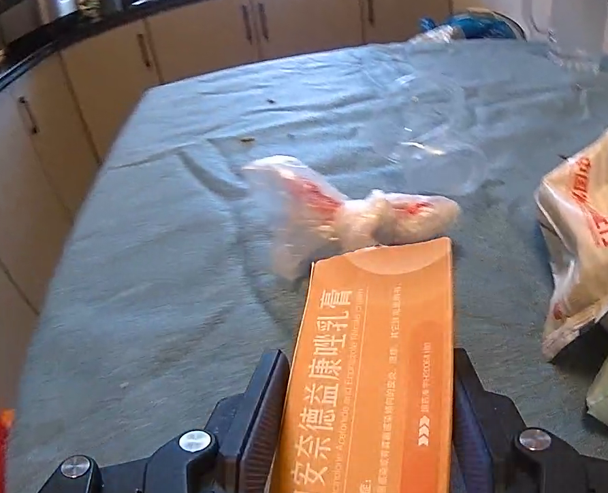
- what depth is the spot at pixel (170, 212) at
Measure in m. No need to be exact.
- The camera is 0.29m from the spot at pixel (170, 212).
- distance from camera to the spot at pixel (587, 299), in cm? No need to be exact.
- 14cm or so.
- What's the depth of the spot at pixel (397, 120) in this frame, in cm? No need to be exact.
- Roughly 35cm.
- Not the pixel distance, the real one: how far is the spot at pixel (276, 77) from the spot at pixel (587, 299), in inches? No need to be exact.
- Roughly 17in in a straight line.
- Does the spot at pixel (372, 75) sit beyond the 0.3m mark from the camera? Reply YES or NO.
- YES
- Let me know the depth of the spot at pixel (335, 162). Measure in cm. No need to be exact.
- The camera is 31cm from the spot at pixel (335, 162).
